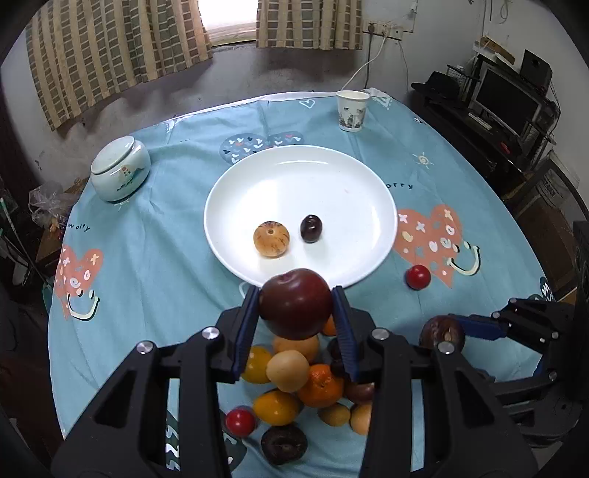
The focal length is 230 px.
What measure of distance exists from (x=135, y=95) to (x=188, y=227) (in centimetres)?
92.6

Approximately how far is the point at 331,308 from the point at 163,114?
1132 millimetres

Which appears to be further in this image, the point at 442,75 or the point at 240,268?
the point at 442,75

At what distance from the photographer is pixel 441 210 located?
1.047 ft

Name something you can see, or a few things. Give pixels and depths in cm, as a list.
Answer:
- red plum (295, 303): 10.2 cm
- tan fruit (271, 239): 24.7 cm
- plate (364, 176): 33.0 cm
- dark cherry (311, 228): 26.8 cm

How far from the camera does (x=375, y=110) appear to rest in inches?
20.03

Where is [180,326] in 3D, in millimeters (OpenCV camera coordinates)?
(-132, 108, 222)

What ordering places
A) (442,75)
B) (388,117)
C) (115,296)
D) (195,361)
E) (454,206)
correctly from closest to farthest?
(195,361), (115,296), (454,206), (388,117), (442,75)

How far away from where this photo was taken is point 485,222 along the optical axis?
30.4cm

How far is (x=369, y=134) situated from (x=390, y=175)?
132 mm

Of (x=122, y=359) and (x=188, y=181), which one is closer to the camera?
(x=122, y=359)

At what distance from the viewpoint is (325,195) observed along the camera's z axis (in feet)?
1.092

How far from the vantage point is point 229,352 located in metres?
0.071

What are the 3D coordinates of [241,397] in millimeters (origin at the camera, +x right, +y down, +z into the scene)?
(-54, 168, 183)

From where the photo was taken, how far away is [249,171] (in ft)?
1.114

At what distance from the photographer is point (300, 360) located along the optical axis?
16.9 cm

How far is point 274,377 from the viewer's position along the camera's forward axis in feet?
0.510

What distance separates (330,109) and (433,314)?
1.616 feet
